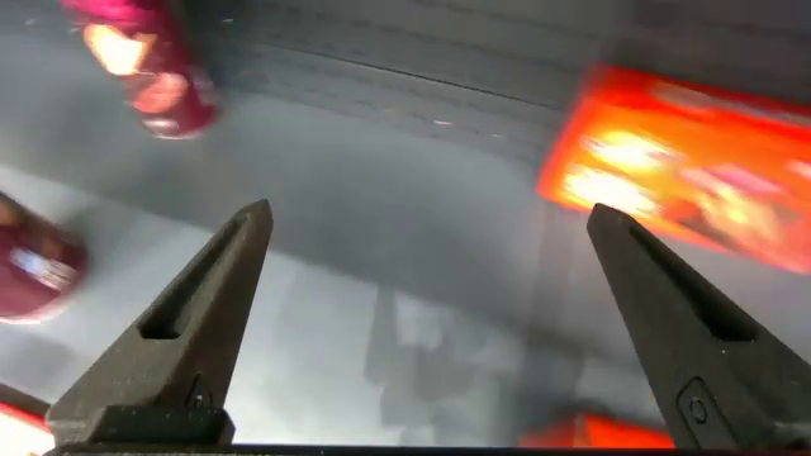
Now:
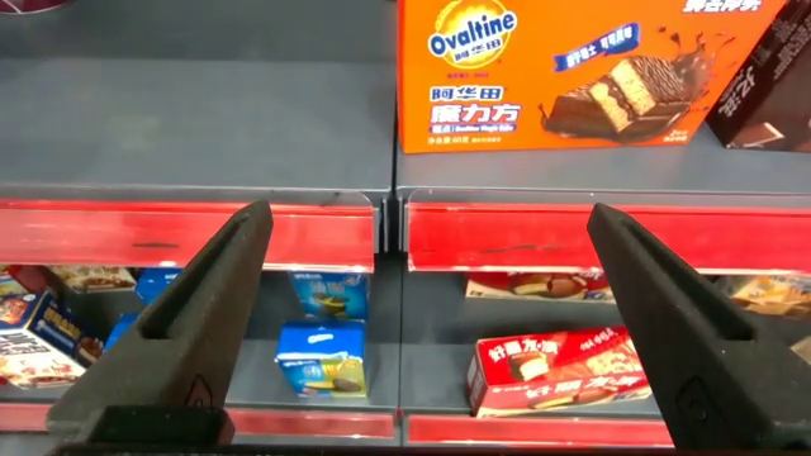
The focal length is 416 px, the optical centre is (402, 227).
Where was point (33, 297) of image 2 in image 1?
hidden
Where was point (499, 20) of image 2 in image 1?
out of view
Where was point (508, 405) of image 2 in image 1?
out of view
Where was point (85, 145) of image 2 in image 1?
hidden
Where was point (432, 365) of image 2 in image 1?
out of view
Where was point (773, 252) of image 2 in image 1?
out of view
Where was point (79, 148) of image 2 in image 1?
hidden
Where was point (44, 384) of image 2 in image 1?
hidden
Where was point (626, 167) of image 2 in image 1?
out of view
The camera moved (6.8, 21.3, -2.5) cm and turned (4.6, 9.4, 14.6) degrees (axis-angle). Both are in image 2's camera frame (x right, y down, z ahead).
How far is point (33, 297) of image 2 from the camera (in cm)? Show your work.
Match in image 1: hidden, so can't triangulate
Depth by eye ≈ 48.3 cm
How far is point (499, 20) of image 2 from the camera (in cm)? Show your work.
Match in image 1: out of view, so can't triangulate
Depth by eye ≈ 19.7 cm
